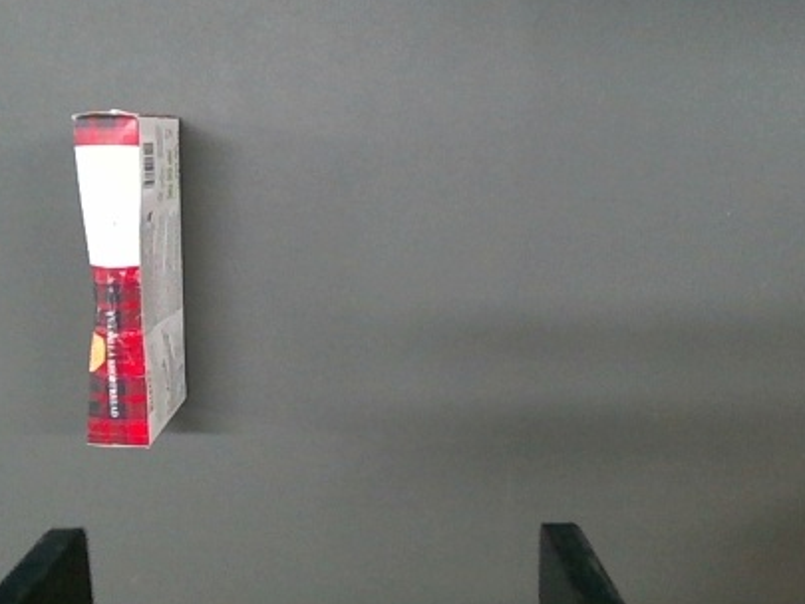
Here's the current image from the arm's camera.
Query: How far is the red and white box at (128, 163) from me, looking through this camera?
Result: 439 millimetres
